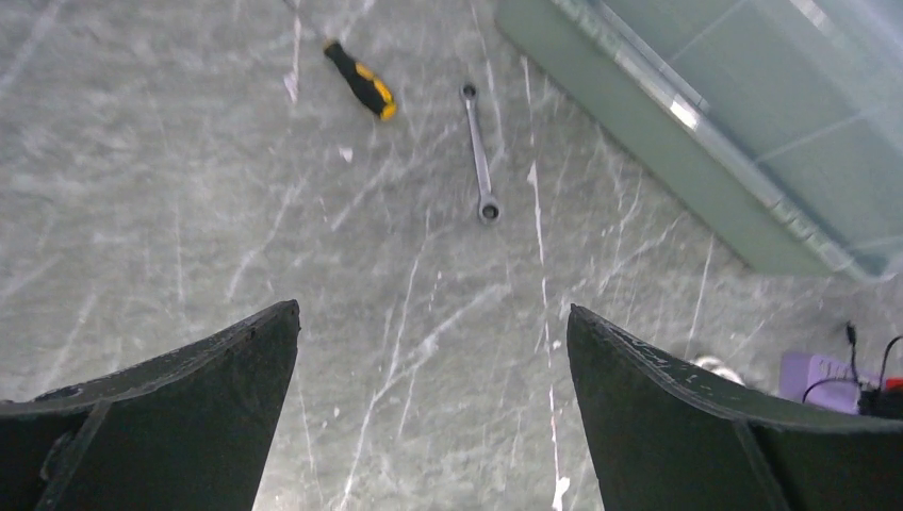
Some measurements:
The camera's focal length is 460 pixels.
**If the jaws kept going straight ahead, would they pass within 5 centimetres of the thin screwdriver @ 371,91?
A. Yes
B. No**
B. No

**Relative to my gripper, is the wrench @ 487,208 on the left or the right?
A. right
B. left**
A. right

**Tell me the distance from the camera to the thin screwdriver @ 371,91.
A. 40.0 centimetres
B. 25.7 centimetres
C. 96.7 centimetres
D. 62.2 centimetres**
A. 40.0 centimetres

**With 12 centimetres more along my pointing direction, would I still be short of the wrench @ 487,208?
A. Yes
B. No**
A. Yes

